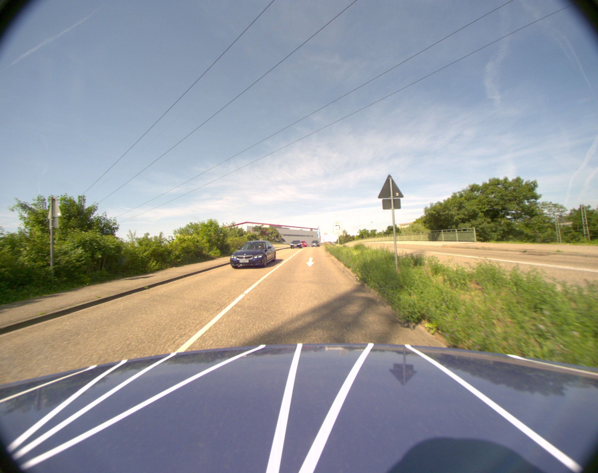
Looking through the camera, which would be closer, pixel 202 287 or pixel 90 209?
pixel 202 287

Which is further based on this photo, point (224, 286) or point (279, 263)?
point (279, 263)

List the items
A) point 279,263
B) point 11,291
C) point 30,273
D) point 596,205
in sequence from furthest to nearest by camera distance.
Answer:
point 596,205 → point 279,263 → point 30,273 → point 11,291

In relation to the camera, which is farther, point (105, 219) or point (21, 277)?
point (105, 219)

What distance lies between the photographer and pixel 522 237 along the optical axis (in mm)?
20175

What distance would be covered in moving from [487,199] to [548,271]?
17.5 meters

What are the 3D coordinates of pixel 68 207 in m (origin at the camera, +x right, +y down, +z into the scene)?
(-17.03, -2.28, 15.41)

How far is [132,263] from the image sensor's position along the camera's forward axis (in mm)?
9871

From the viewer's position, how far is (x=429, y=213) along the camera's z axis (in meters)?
21.9

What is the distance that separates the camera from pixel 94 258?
26.6 ft

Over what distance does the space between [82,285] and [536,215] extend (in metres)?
33.2

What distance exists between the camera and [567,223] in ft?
160

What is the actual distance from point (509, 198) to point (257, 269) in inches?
899

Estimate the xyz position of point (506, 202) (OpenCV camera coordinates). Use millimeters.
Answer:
(19292, -3424, 19628)

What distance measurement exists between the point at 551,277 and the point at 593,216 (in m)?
76.1

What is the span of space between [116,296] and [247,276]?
4.43m

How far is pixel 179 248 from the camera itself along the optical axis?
43.9ft

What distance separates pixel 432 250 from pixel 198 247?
662 inches

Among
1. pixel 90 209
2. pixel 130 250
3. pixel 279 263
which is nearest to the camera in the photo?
pixel 130 250

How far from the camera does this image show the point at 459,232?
22137mm

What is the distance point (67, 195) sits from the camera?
1511 centimetres

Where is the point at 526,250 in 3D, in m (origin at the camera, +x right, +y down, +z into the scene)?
(11.48, 0.60, 10.65)

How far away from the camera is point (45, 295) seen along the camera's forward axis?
20.5ft
